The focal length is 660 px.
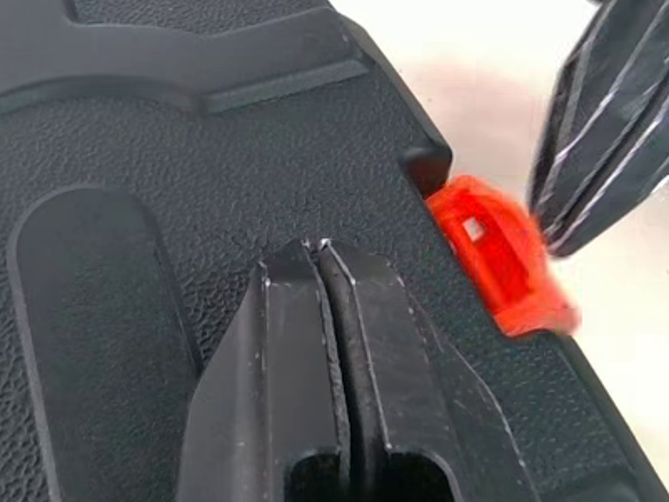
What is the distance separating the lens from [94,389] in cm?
8.8

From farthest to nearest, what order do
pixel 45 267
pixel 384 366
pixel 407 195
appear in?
pixel 407 195 → pixel 45 267 → pixel 384 366

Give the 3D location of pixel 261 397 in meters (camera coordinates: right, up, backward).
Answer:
(-0.007, -0.014, -0.062)

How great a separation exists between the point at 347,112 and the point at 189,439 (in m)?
0.080

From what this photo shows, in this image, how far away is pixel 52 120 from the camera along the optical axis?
4.46 inches

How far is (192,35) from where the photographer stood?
0.418 feet

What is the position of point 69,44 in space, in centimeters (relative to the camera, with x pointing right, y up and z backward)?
(-5.1, 4.0, -12.0)

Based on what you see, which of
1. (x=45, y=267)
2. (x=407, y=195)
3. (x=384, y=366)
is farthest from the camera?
(x=407, y=195)

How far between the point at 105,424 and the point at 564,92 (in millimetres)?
108

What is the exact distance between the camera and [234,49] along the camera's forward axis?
4.97 inches

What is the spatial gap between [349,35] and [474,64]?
0.313 ft

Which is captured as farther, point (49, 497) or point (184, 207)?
point (184, 207)

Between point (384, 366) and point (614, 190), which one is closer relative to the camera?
point (384, 366)

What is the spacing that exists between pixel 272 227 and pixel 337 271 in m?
0.032

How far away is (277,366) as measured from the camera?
0.211 feet

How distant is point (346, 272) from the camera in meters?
0.079

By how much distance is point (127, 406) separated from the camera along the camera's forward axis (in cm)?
8.8

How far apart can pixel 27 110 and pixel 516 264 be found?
90mm

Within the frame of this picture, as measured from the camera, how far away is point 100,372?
3.52 inches

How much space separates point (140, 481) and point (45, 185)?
2.06 inches

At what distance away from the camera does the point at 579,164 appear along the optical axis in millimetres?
133

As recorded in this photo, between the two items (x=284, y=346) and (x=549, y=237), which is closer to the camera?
(x=284, y=346)

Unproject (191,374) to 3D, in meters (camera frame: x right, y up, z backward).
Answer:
(-0.020, -0.018, -0.093)
